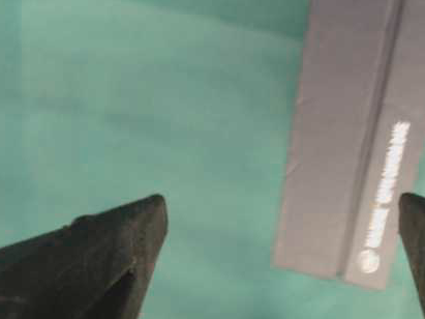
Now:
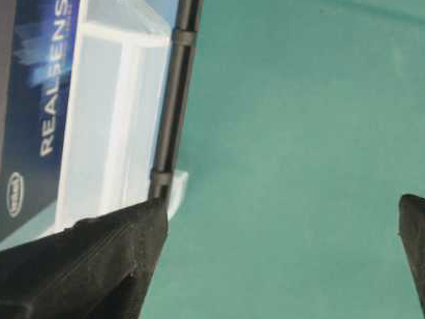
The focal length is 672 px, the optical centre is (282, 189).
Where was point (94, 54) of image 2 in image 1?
out of view
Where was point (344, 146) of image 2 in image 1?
out of view
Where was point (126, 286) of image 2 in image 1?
on the gripper
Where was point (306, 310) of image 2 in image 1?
out of view
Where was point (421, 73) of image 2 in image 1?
out of view
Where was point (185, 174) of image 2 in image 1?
out of view
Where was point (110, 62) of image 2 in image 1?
out of view
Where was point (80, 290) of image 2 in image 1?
on the gripper
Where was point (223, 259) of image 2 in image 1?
out of view
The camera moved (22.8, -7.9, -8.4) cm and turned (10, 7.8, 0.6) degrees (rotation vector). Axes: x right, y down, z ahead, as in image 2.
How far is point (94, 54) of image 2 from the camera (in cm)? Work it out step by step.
Match in image 1: out of view, so can't triangulate
Depth ≈ 20.9 cm
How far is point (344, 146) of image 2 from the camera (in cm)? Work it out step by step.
Match in image 1: out of view, so can't triangulate
Depth ≈ 37.6 cm
